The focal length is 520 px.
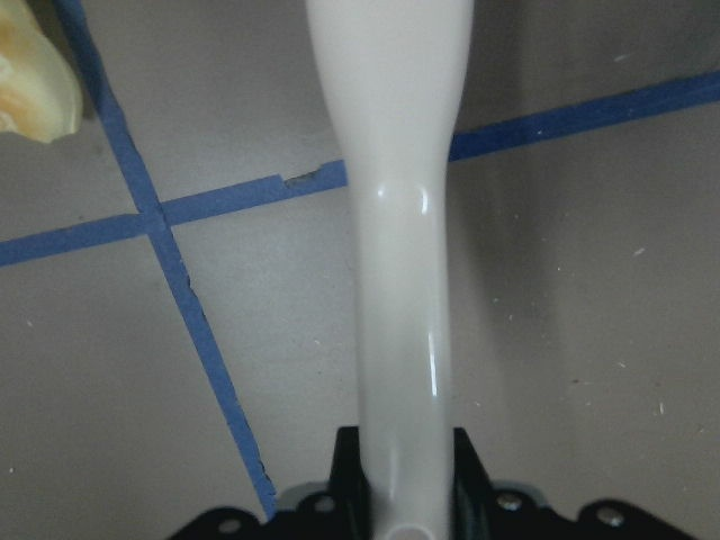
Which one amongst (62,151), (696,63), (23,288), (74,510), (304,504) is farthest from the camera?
(74,510)

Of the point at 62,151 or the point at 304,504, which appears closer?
the point at 304,504

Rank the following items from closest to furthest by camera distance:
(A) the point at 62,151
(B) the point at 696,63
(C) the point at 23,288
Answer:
(B) the point at 696,63, (A) the point at 62,151, (C) the point at 23,288

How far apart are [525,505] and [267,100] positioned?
0.15 meters

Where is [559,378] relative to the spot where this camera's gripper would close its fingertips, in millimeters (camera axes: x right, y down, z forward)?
(72, -12, 62)

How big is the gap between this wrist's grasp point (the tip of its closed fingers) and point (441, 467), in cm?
3.5

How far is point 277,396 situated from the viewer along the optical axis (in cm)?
23.6

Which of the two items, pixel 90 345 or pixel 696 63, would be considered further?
pixel 90 345

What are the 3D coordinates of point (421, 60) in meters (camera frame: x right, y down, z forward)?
(0.013, -0.047, 0.116)

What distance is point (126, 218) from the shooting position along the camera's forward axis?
0.676 feet

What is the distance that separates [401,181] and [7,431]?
9.82 inches

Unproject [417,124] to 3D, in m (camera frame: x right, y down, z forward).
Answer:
(0.013, -0.033, 0.118)

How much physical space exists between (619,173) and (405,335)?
0.378ft

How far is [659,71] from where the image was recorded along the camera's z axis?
172 millimetres

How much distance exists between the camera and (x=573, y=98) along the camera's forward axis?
177 millimetres

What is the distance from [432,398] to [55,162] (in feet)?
0.56

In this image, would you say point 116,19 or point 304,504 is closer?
point 304,504

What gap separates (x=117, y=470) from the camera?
0.26 metres

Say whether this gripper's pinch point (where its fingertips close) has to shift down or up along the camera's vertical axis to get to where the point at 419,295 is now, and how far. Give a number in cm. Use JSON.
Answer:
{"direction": "up", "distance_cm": 5.2}

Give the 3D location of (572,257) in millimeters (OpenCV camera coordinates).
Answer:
(81, -6, 200)

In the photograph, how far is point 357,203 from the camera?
0.407ft

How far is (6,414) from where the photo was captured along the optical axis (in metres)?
0.25

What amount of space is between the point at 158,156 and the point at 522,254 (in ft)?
0.47

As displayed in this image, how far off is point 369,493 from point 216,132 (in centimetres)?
13.4

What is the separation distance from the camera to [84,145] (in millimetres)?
196

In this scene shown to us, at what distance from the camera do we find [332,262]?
8.18 inches

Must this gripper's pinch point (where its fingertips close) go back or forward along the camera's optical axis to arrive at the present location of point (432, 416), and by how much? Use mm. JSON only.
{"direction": "back", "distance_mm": 36}
